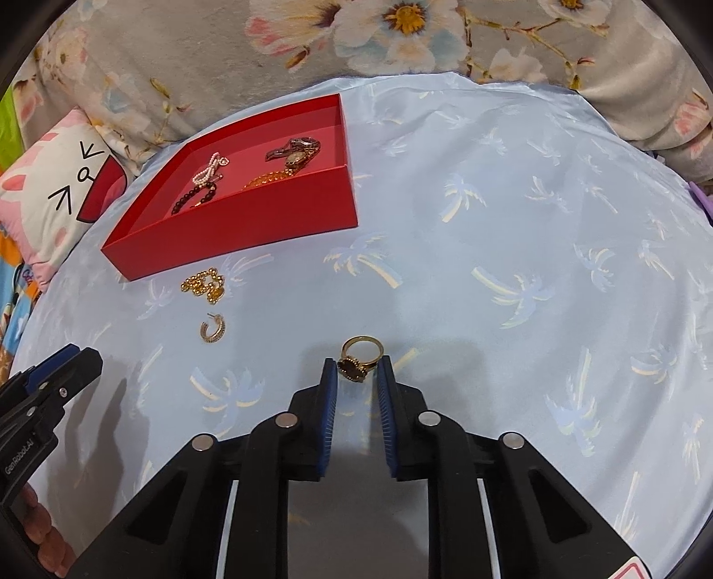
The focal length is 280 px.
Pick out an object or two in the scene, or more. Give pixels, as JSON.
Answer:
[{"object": "ring", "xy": [360, 358]}]

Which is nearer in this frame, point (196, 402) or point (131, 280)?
point (196, 402)

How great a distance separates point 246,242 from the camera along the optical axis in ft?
0.631

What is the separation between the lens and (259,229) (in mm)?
185

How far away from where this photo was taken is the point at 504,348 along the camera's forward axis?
12.3cm

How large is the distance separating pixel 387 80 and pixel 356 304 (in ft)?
1.313

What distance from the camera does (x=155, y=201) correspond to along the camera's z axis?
0.252 metres

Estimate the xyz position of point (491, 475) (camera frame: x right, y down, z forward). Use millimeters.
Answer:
(39, 51, 62)

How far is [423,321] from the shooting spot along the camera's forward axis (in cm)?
14.0

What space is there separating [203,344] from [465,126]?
1.088ft

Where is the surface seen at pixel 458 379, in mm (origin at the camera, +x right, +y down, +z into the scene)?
(47, 37, 119)

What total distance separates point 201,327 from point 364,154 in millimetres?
224

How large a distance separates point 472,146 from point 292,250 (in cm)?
20.0

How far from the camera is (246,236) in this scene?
0.187 m

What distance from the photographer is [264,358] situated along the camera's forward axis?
14.1cm

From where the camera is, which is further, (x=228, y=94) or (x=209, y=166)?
(x=228, y=94)

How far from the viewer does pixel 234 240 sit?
0.620 ft

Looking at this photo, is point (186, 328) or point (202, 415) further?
point (186, 328)
